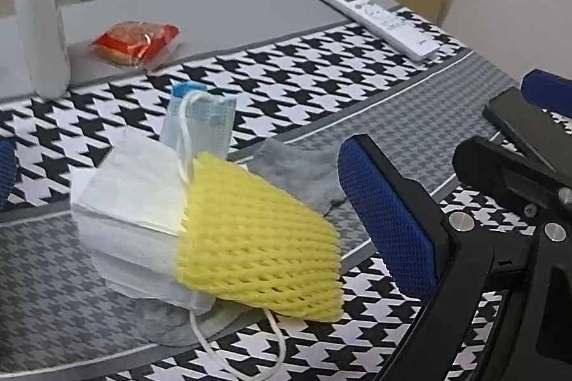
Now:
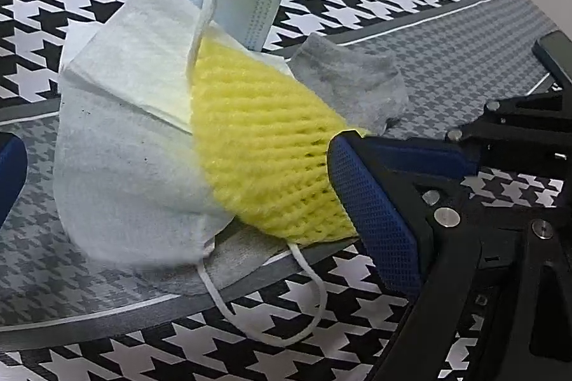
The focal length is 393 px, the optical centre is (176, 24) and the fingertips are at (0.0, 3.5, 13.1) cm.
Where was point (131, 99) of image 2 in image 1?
[127, 218]
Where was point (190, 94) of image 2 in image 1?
[171, 208]
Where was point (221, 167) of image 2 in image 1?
[200, 257]
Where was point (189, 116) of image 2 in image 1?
[172, 224]
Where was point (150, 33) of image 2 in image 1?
[136, 167]
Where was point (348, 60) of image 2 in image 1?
[297, 157]
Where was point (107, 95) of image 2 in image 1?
[109, 218]
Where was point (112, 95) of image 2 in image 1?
[113, 217]
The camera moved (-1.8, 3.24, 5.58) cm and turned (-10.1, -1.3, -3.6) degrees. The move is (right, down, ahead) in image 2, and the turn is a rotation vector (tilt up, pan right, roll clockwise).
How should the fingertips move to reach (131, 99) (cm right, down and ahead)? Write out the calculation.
In image 1: (127, 218)
Lens distortion: too large to triangulate
Depth ~ 12.8 cm
Right of the camera = (x - centre x) * depth / focal length = (131 - 176) * 12.8 / 393 = -1.5 cm
Down from the camera = (y - centre y) * depth / focal length = (99 - 24) * 12.8 / 393 = 2.4 cm
From the fingertips = (right, down, depth) - fingertips = (-1.5, 2.4, 12.8) - (0.0, 3.5, 13.1) = (-1.5, -1.1, -0.3) cm
Between the fingers? maybe
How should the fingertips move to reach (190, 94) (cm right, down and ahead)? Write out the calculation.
In image 1: (171, 208)
Lens distortion: too large to triangulate
Depth ~ 13.4 cm
Right of the camera = (x - centre x) * depth / focal length = (190 - 176) * 13.4 / 393 = 0.5 cm
Down from the camera = (y - centre y) * depth / focal length = (94 - 24) * 13.4 / 393 = 2.4 cm
From the fingertips = (right, down, depth) - fingertips = (0.5, 2.4, 13.4) - (0.0, 3.5, 13.1) = (0.5, -1.1, 0.3) cm
Between the fingers? maybe
